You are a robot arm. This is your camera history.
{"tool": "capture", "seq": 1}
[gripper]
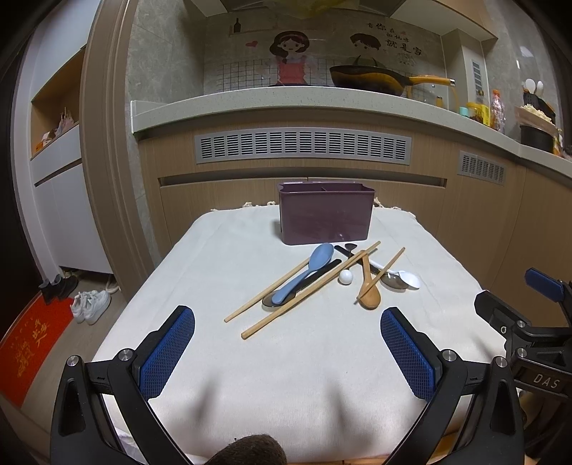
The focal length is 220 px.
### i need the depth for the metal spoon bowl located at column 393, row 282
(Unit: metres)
0.301 meters.

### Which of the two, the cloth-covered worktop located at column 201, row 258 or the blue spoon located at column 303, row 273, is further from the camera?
The cloth-covered worktop.

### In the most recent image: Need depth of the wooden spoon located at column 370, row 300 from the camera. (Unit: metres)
0.275 meters.

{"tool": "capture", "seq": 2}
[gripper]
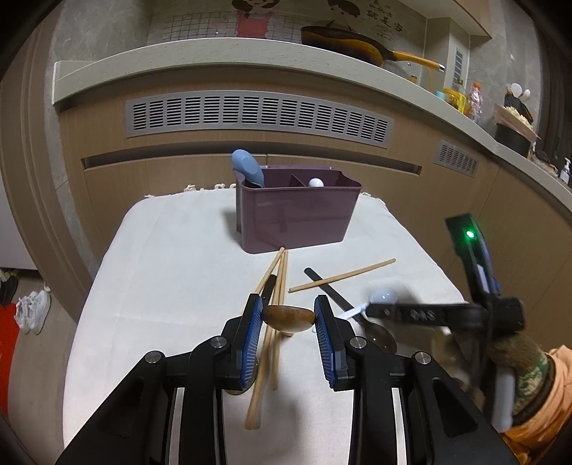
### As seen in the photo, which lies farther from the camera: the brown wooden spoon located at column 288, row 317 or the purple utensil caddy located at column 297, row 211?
The purple utensil caddy.

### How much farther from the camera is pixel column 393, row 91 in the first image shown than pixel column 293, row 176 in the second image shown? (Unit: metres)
0.249 meters.

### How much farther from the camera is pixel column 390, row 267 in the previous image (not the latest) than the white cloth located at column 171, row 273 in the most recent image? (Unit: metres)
0.081 meters.

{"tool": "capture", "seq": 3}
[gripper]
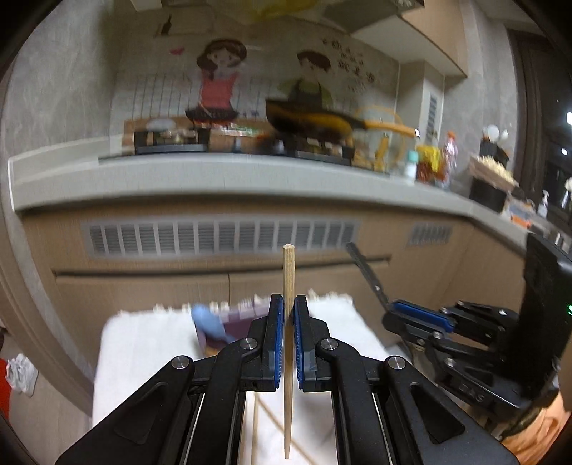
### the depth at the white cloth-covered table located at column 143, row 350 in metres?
0.316 meters.

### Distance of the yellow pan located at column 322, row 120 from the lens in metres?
0.518 meters.

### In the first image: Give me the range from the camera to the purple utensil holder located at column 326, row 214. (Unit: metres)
0.401 meters.

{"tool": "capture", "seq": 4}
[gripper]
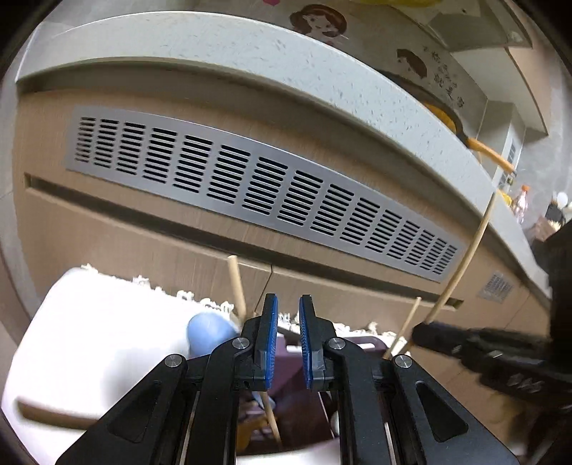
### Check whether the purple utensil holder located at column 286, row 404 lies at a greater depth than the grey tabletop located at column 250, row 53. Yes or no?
Yes.

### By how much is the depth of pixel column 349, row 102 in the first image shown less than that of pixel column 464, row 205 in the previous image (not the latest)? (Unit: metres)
0.139 meters.

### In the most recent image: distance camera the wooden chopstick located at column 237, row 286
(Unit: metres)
0.130 meters.

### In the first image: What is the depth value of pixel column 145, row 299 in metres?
0.278 meters.

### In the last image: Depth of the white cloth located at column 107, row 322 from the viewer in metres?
0.181 meters.

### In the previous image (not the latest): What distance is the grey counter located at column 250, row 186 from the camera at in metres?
0.341 meters.

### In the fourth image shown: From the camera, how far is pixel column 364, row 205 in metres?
0.226 meters.

